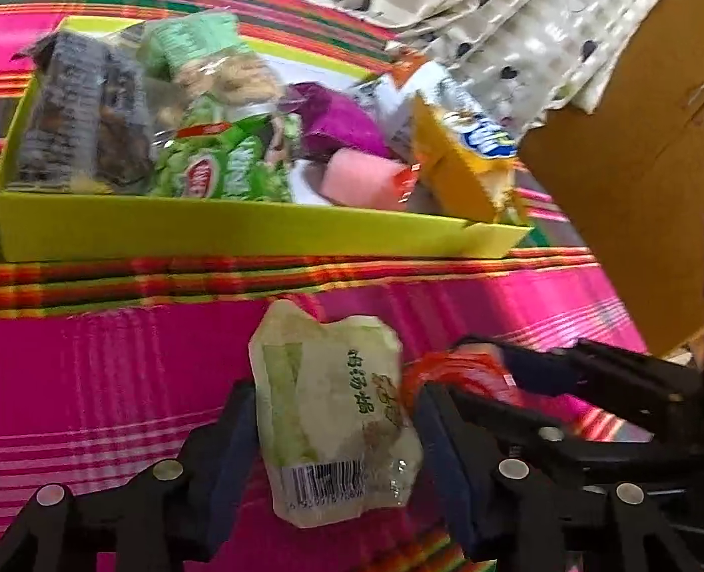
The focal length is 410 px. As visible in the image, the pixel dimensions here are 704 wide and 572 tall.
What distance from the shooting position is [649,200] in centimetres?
80.2

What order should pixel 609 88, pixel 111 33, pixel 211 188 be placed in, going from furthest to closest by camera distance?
pixel 609 88 > pixel 111 33 > pixel 211 188

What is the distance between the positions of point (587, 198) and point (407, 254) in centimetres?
95.5

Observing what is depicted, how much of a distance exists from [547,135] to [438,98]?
924 millimetres

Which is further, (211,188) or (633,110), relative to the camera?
(633,110)

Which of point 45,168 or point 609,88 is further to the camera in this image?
point 609,88

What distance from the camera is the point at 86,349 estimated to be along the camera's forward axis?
10.9 centimetres

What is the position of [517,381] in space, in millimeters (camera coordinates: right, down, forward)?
(75, 43, 170)

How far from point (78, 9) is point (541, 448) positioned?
1.347ft

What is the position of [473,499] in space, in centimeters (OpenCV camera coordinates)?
(2.4, 4.2, 7.1)

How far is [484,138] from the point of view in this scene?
0.212 meters

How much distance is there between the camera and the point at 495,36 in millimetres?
785

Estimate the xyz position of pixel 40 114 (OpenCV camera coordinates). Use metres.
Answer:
(-0.102, -0.057, 0.097)

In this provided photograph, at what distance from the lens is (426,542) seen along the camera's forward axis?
12.8 cm

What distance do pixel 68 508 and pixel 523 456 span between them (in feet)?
0.414

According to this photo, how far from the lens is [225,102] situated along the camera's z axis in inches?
6.54

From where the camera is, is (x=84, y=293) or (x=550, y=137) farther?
(x=550, y=137)

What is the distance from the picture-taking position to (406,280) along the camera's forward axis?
0.670ft

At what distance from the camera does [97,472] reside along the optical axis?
0.297 feet

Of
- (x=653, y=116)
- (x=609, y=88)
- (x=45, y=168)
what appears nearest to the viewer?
(x=45, y=168)

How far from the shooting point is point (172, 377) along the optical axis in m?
0.120

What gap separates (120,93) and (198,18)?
0.064 m

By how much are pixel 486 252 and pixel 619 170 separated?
895 millimetres
